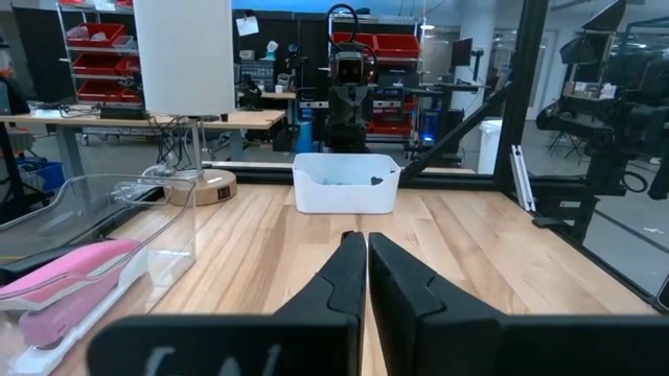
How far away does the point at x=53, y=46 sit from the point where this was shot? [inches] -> The camera is 178 in from the point at x=53, y=46.
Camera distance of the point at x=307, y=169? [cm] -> The depth is 71 cm.
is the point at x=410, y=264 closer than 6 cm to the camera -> no
